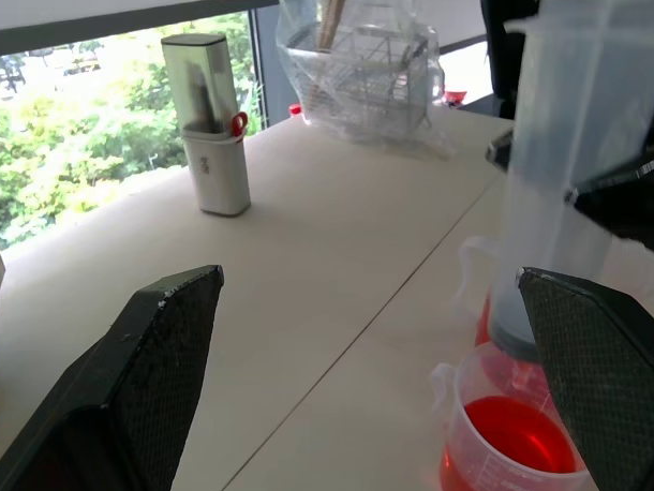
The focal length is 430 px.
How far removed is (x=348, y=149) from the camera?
649 mm

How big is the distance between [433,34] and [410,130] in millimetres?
130

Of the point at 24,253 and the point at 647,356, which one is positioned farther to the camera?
the point at 24,253

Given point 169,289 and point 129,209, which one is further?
point 129,209

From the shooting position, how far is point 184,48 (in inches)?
15.43

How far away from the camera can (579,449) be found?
7.8 cm

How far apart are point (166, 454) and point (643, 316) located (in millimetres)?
81

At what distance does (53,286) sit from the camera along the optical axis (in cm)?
39.6

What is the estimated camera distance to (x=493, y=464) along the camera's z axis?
0.187 meters

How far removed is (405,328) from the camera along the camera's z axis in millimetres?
352

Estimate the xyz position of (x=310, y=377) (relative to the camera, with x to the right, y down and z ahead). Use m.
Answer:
(-0.012, 0.097, 0.310)

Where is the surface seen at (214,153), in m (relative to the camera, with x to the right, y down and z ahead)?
(-0.117, -0.096, 0.445)

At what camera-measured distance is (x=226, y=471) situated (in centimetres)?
25.0

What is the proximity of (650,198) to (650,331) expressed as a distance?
81mm

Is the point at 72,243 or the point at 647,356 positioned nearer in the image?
the point at 647,356

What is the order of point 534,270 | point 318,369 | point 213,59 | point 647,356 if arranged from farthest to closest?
point 213,59
point 318,369
point 534,270
point 647,356

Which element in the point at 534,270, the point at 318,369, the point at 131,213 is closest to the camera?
the point at 534,270

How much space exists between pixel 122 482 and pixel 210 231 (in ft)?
1.405

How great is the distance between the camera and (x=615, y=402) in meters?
0.066

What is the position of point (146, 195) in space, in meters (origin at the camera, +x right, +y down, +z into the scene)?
(-0.227, -0.063, 0.535)

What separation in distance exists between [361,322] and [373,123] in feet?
1.142

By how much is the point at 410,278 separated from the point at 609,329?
13.36 inches

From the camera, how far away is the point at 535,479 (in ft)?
0.588
